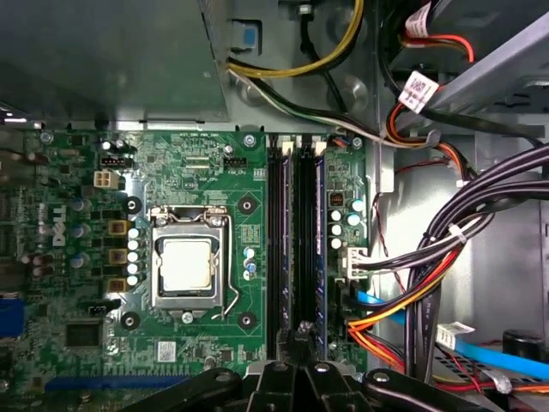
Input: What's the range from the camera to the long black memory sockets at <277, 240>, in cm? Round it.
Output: 22 cm.
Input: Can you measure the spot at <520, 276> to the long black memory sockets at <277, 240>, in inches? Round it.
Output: 7 in.
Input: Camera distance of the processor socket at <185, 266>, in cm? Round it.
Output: 21 cm.
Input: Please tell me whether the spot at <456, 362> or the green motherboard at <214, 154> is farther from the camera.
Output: The green motherboard at <214, 154>.
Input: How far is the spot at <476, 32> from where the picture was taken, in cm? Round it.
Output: 19 cm.
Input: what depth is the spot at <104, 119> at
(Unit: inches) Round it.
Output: 9 in.
